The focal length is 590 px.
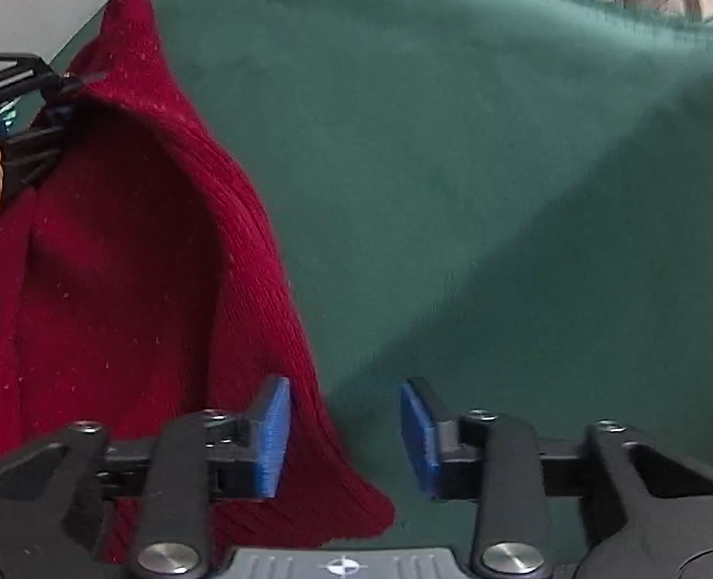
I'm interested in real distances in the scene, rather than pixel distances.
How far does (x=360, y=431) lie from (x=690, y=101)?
0.488 ft

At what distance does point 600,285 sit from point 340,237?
91 millimetres

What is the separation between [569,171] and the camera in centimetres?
17.1

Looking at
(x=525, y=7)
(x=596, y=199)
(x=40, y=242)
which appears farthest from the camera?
(x=40, y=242)

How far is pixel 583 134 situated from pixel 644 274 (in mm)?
51

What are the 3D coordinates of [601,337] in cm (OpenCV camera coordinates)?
(8.2, 1.7, 18.4)

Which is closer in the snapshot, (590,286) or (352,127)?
(590,286)

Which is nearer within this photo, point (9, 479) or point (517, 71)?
point (9, 479)

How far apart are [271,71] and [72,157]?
0.17 m

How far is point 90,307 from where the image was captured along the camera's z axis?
0.27 m

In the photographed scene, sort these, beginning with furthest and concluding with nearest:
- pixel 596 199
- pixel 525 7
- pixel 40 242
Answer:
pixel 40 242, pixel 525 7, pixel 596 199

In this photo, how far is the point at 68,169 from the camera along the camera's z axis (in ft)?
1.18

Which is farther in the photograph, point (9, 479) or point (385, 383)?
point (385, 383)

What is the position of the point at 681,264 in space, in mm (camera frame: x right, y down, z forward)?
(111, -7, 178)

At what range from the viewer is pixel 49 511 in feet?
0.21

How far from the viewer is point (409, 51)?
0.24 meters

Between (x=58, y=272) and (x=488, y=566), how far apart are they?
30.1 cm

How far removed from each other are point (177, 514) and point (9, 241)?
1.138 feet

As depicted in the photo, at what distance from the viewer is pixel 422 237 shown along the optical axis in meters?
0.19

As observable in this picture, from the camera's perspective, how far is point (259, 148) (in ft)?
0.86

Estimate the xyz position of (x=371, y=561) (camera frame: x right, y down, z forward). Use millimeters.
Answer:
(2, 31, 62)

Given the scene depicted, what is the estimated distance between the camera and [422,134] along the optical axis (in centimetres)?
21.0

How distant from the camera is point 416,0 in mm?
256
